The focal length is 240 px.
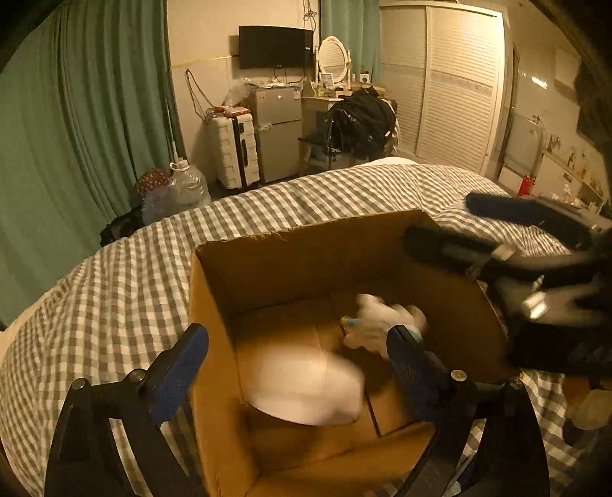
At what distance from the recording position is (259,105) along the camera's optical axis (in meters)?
1.431

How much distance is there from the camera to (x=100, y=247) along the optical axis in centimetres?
129.1

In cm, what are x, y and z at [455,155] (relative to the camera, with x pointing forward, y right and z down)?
(181.2, 160.7, -108.5)

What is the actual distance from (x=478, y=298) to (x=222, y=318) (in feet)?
0.738

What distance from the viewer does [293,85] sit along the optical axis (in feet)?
4.831

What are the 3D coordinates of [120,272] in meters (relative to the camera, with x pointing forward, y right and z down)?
(0.242, -0.228, 0.014)

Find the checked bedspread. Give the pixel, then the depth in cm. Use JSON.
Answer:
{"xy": [115, 283], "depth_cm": 22.6}

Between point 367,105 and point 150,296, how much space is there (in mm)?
1365

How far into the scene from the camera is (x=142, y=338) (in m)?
0.187

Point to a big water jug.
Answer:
[187,187]

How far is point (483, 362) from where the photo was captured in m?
0.140

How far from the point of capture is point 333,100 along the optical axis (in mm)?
1590

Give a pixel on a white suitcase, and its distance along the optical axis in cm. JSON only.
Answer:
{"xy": [233, 151], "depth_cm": 152.6}

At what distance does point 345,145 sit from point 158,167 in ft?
5.223

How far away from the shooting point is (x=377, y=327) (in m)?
0.192

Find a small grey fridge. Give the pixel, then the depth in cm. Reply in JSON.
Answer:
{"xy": [277, 130], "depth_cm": 162.8}

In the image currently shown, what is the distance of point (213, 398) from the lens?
122 millimetres

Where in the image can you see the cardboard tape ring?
(302,386)

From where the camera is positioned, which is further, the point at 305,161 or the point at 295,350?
the point at 305,161

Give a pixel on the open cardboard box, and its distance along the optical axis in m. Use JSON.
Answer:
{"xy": [306, 252], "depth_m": 0.203}

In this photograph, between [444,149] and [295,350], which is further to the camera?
[444,149]

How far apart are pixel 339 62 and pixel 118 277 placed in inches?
102.59

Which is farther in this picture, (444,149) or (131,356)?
(444,149)
